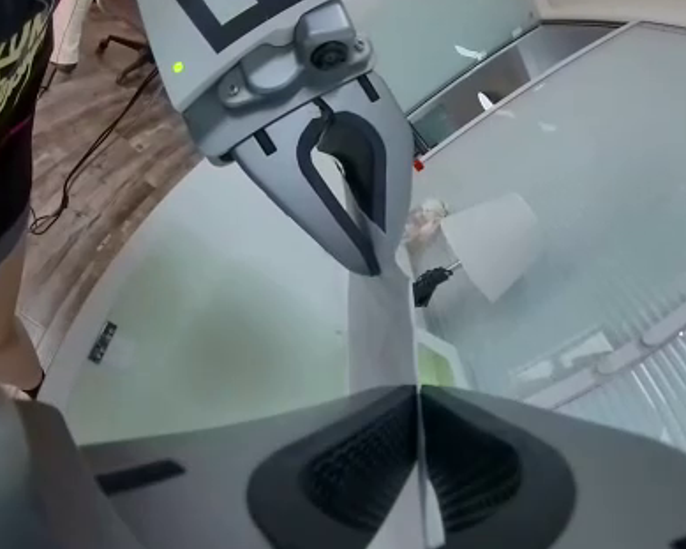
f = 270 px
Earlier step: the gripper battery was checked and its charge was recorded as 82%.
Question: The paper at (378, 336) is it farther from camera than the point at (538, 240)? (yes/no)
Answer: No.

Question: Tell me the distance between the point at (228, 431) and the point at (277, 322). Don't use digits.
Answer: Two hundred thirty millimetres.

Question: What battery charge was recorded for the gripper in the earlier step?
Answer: The recorded battery charge of the gripper was 82%.

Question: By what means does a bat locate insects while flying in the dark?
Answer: A bat typically locates insects in the dark by echolocation, emitting calls and listening for their echoes.

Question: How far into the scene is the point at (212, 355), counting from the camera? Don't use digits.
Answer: Two hundred twenty-nine millimetres.

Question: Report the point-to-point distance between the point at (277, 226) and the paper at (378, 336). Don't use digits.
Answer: Two hundred fifty-one millimetres.

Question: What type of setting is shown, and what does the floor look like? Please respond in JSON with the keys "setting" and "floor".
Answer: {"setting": "indoor room", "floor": "brown wood-look planks"}

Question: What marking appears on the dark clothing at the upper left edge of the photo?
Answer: The dark clothing bears yellowish printed lettering.

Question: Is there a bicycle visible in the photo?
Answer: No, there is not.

